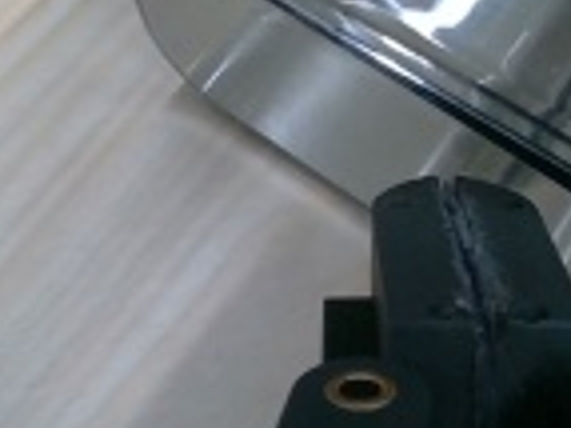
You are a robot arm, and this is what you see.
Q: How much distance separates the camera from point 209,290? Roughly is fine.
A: about 136 millimetres
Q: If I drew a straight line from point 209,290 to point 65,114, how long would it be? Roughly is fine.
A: about 40 millimetres
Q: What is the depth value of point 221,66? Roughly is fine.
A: about 150 millimetres
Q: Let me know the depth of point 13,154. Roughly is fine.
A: about 147 millimetres
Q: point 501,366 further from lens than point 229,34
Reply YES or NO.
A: NO
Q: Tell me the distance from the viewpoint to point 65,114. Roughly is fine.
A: about 149 millimetres
